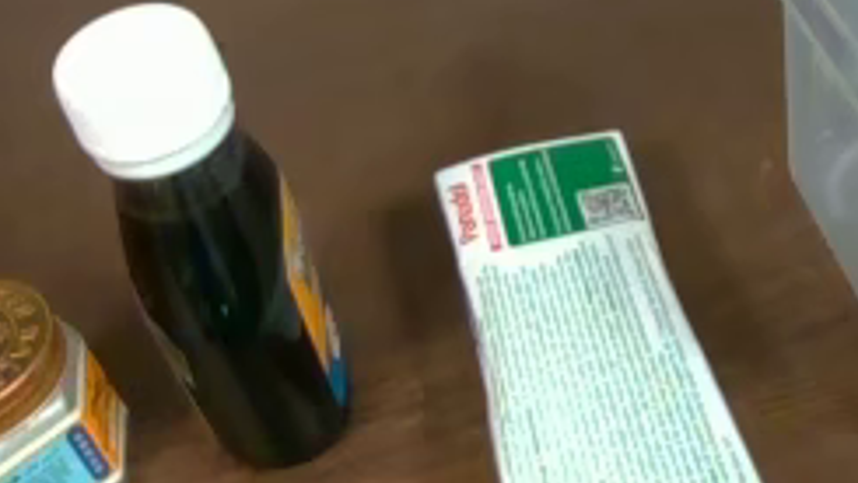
| the bottle seen at column 204, row 204 - width | 3.5 cm |
| measured depth of the bottle seen at column 204, row 204 | 22.1 cm |
| the printed label seen at column 306, row 288 z-depth | 25.2 cm |
